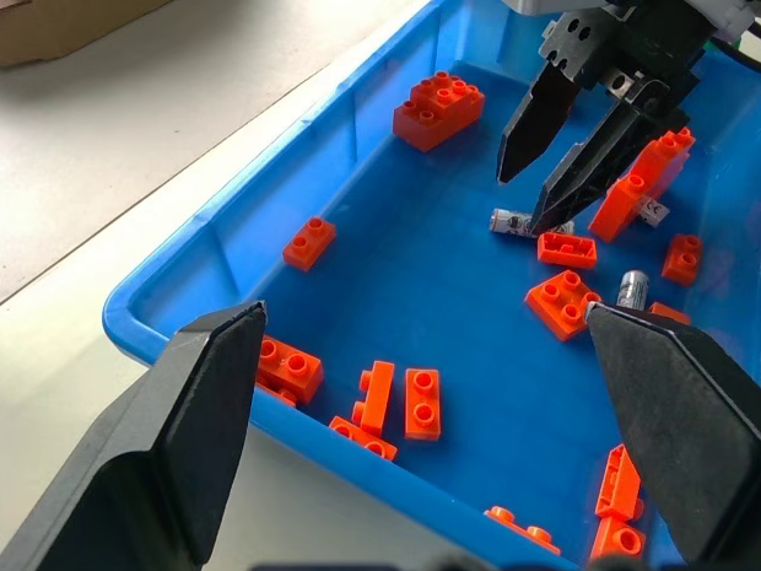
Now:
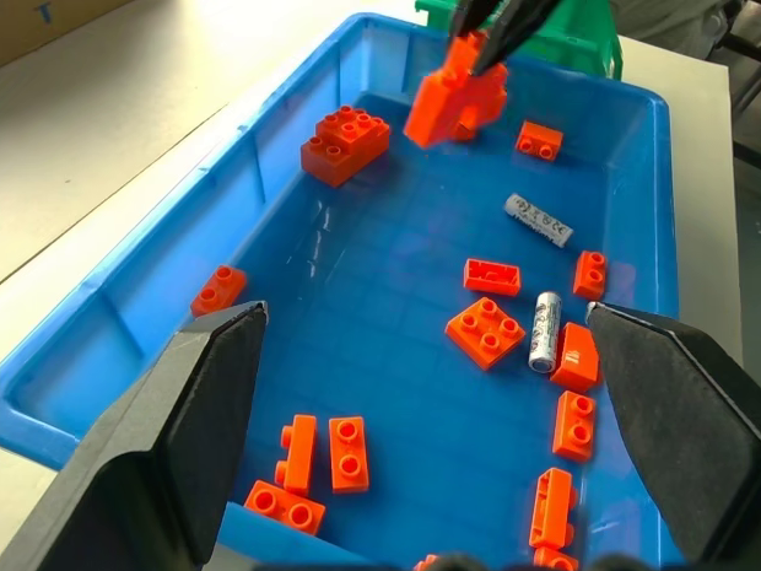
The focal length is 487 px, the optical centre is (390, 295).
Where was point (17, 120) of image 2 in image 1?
[136, 75]
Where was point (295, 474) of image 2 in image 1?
[371, 414]
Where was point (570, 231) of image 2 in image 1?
[666, 211]
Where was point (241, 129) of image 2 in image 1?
[341, 87]
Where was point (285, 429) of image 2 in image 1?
[364, 372]
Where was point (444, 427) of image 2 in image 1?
[518, 391]
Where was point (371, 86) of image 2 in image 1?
[466, 55]
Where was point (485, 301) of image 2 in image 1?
[568, 273]
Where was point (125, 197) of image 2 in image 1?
[227, 148]
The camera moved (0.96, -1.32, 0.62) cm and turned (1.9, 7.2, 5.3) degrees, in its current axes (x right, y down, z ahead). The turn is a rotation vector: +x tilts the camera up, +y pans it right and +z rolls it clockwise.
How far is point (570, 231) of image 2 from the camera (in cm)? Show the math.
Match in image 1: (666, 211)
Lens distortion: small
Corrected for the turn = (666, 211) rotated by (-1.9, -7.2, -5.3) degrees = (582, 211)
Parallax in y = 211 - 231 = -20 px
Pixels from centre = 211 - 295 = -84 px
Depth = (focal length · move down - pixels from centre · move ahead) / parallax = (487 · (-1.32) - (-84) · 0.62) / (-20) = (-642.84 - (-52.08)) / (-20) = -590.76 / (-20) = 29.5 cm
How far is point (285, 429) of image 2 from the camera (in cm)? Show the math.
Match in image 1: (364, 372)
Lens distortion: small
Corrected for the turn = (364, 372) rotated by (-1.9, -7.2, -5.3) degrees = (310, 395)
Parallax in y = 395 - 429 = -34 px
Pixels from centre = 395 - 295 = 100 px
Depth = (focal length · move down - pixels from centre · move ahead) / parallax = (487 · (-1.32) - 100 · 0.62) / (-34) = (-642.84 - 62) / (-34) = -704.84 / (-34) = 20.7 cm
